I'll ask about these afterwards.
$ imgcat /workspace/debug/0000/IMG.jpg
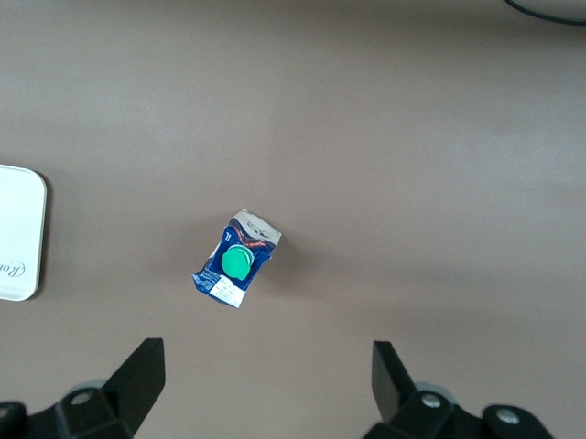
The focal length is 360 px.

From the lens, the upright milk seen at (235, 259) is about 375 mm away.
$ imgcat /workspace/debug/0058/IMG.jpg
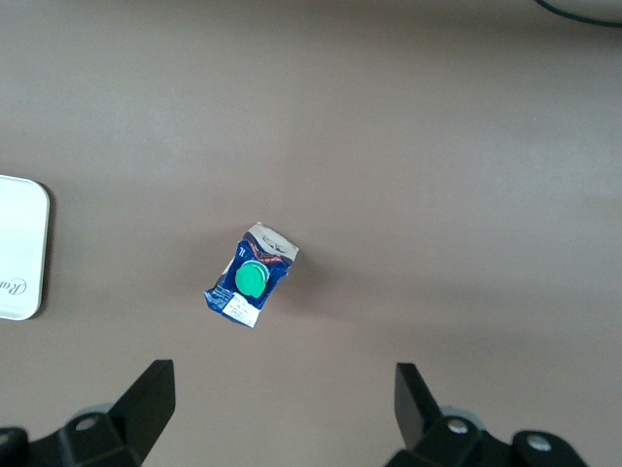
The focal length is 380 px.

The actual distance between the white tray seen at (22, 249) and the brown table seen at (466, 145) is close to 689 mm.
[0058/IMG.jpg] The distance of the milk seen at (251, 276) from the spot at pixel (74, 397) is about 459 mm.
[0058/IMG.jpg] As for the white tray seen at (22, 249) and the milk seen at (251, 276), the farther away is the white tray.
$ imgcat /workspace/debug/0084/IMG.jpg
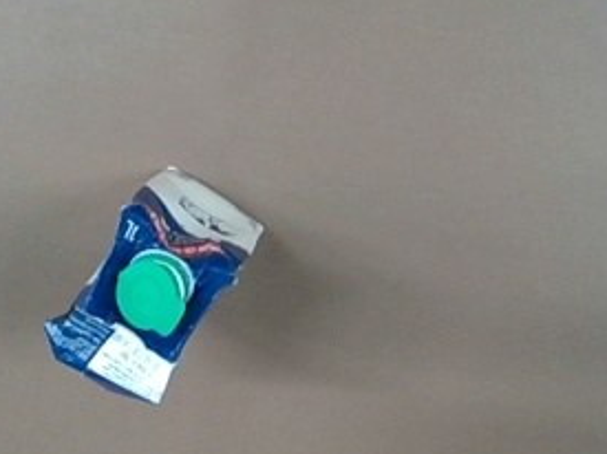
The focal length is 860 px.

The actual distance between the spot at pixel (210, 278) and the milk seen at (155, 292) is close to 28 mm.
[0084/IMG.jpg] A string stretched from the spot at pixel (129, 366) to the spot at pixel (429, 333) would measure 255 mm.
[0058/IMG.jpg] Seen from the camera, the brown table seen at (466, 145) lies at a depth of 548 mm.
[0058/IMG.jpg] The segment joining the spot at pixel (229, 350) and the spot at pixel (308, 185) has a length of 287 mm.
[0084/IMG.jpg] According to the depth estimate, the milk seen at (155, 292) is 369 mm from the camera.
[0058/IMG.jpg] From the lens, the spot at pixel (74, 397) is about 606 mm away.
